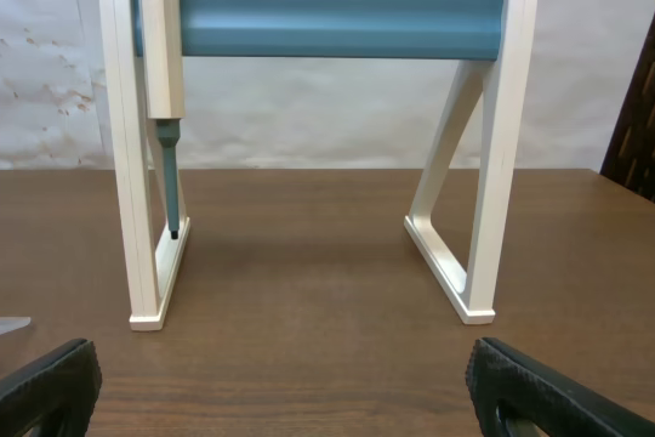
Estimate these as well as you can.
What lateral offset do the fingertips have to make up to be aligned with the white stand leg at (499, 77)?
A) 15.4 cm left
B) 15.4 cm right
B) 15.4 cm right
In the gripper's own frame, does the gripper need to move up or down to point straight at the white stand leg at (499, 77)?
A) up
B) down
A) up
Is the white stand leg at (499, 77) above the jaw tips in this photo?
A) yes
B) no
A) yes
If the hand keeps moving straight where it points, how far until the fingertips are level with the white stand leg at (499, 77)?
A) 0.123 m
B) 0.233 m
B) 0.233 m
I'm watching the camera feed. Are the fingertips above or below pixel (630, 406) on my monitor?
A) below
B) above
B) above
